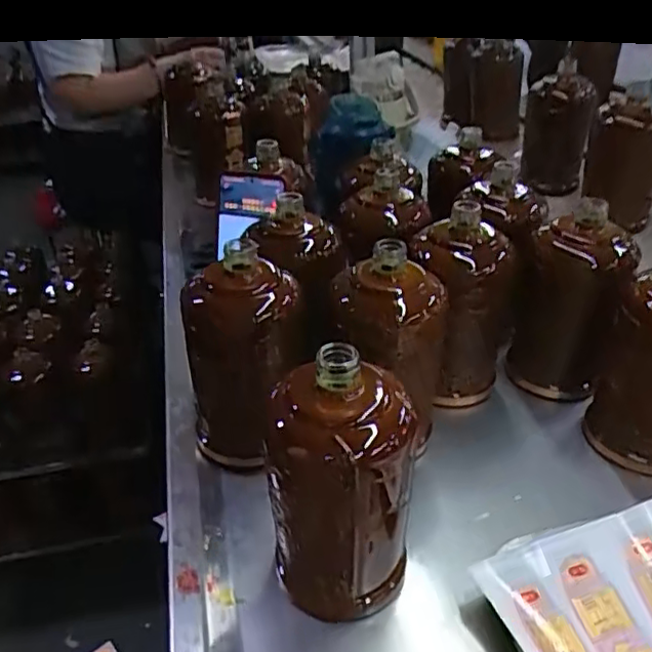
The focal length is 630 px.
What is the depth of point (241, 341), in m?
0.468
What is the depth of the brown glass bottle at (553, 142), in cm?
95.2
